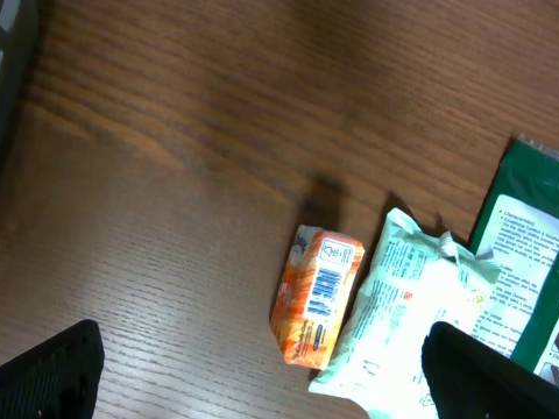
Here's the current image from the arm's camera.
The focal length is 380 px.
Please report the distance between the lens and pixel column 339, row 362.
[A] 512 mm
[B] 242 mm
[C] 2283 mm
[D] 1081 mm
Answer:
[B]
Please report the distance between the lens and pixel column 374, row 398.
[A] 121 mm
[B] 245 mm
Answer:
[B]
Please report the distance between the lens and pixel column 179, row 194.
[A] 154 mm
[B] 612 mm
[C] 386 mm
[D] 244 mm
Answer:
[D]
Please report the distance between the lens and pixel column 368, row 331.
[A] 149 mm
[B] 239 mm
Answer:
[B]
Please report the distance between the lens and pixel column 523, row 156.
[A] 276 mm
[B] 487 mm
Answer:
[A]
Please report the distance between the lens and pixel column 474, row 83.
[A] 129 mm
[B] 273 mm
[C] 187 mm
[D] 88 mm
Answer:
[B]
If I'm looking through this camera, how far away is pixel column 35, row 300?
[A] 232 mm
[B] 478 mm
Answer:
[A]
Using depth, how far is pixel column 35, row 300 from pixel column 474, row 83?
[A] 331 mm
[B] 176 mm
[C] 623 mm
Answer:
[A]
